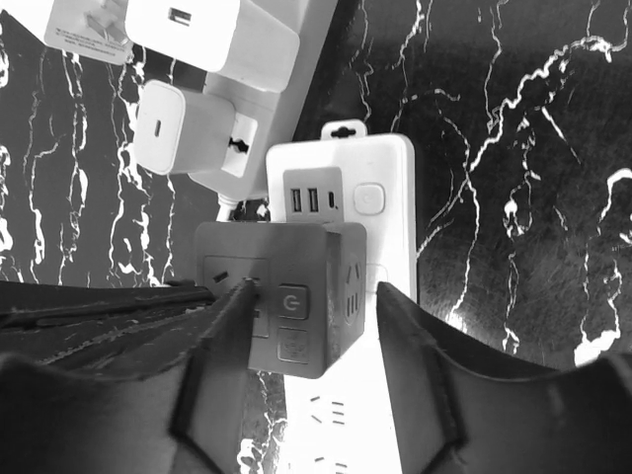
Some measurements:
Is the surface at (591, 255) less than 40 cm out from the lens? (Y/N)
Y
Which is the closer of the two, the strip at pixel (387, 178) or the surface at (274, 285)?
The surface at (274, 285) is closer to the camera.
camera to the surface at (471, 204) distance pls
20.7 cm from the camera.
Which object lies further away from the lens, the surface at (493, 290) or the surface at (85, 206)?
The surface at (85, 206) is deeper.
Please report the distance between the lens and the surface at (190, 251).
Around 28.5 cm.
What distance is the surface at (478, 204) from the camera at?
Depth: 20.5 cm.
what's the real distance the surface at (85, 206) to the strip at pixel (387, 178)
About 26.2 cm.
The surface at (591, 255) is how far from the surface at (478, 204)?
Around 5.9 cm, point to point.
